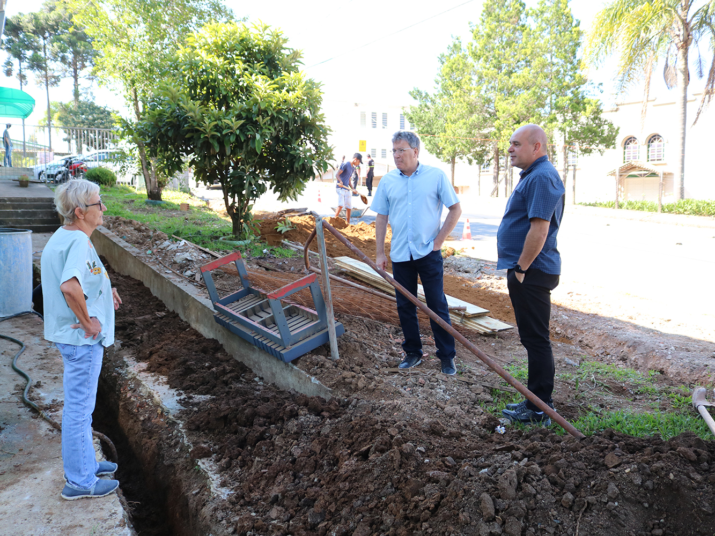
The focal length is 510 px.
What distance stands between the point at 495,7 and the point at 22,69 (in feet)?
142

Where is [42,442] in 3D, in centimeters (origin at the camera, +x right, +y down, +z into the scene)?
(-225, 125, 361)

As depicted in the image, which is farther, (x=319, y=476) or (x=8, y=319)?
(x=8, y=319)

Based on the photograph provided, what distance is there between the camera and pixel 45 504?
115 inches

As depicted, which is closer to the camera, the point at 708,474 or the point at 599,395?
the point at 708,474

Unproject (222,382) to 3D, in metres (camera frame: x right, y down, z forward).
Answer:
(-1.24, 1.05, 4.66)

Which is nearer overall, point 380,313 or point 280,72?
point 380,313

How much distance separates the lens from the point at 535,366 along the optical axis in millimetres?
3299

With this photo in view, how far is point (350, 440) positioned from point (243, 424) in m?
1.04

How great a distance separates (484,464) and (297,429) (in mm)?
1392

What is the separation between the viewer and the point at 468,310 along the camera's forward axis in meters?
5.57

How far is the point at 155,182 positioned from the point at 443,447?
13972 millimetres

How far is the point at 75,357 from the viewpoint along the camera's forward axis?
9.42 feet

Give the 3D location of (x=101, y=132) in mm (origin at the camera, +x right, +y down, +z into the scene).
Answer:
(-9981, -5282, 19740)

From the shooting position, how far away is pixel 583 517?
7.51ft

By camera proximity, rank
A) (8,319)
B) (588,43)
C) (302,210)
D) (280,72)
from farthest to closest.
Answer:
(588,43), (302,210), (280,72), (8,319)

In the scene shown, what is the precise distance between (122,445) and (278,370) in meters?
1.52

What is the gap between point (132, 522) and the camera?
3328mm

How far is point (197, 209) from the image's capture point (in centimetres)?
1467

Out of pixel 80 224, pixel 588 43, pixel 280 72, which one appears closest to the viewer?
pixel 80 224

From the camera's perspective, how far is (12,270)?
637 cm

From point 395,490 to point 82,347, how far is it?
1913mm

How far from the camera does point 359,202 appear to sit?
23.8m
